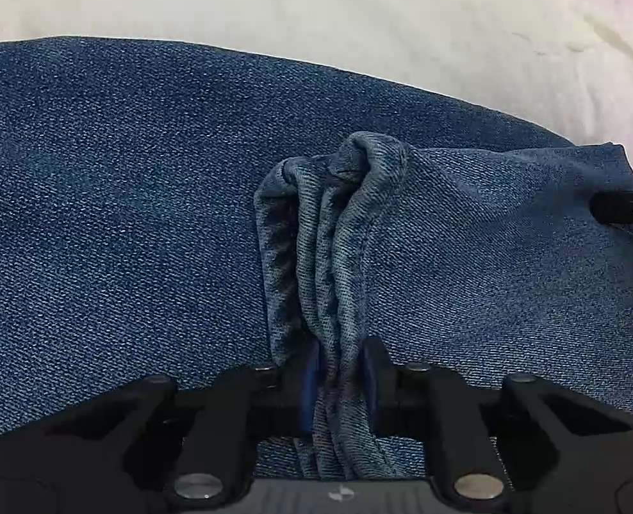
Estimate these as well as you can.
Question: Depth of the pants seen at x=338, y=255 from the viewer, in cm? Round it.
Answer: 14 centimetres

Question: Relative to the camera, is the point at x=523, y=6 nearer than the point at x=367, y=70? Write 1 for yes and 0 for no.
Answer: 0

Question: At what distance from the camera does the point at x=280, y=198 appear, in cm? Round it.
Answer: 16 centimetres

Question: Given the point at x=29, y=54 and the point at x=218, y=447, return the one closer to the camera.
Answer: The point at x=218, y=447

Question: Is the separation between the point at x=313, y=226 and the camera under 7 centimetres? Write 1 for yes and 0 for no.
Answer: 0

